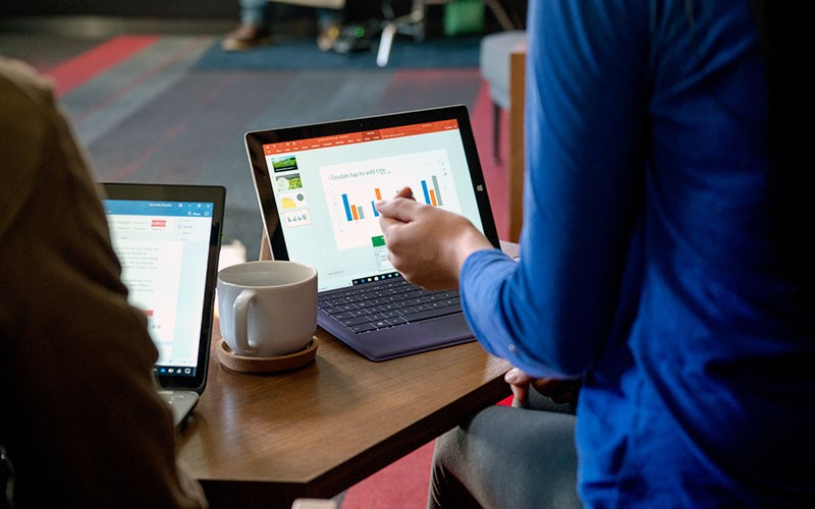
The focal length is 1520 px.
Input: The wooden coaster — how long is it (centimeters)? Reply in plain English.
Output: Along its longest axis, the wooden coaster measures 11 centimetres.
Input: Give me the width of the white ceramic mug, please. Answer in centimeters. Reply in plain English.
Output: The white ceramic mug is roughly 11 centimetres across.
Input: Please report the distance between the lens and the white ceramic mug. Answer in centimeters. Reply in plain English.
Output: The z-distance from the camera to the white ceramic mug is 177 centimetres.
